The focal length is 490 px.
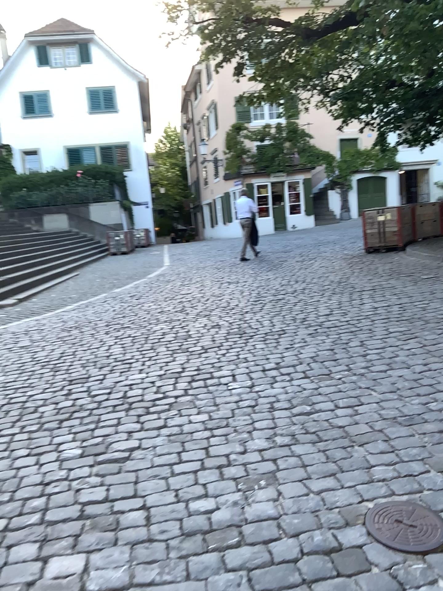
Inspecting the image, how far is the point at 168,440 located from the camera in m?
2.87

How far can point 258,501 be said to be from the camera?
219 centimetres

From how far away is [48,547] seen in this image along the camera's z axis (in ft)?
6.55

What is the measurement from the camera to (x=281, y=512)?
2.09 m

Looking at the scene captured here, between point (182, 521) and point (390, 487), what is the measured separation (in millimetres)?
934

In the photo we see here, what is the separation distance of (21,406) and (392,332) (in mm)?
3249

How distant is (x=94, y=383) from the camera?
4.00 meters

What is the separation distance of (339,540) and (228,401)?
1.57 m

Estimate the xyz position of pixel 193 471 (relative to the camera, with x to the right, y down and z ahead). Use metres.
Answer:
(-0.14, 0.93, 2.50)

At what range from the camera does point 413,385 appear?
3340 millimetres

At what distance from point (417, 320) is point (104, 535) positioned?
3.77 meters

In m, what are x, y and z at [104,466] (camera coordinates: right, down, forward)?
(-0.62, 0.95, 2.62)

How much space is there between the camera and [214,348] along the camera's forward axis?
469 cm

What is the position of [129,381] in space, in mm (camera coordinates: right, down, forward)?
(-743, 748, 3994)

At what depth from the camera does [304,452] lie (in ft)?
8.47

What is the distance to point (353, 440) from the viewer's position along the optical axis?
266 centimetres

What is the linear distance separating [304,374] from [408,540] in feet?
6.38
